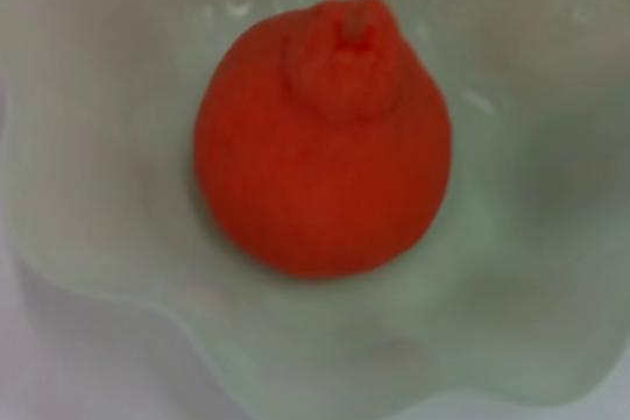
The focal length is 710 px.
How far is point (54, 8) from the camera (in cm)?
20.9
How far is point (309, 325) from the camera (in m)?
0.218
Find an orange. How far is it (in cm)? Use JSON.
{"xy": [319, 140], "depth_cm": 18.8}
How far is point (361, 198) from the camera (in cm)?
19.6
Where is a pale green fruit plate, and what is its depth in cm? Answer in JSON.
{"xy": [559, 324], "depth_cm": 21.0}
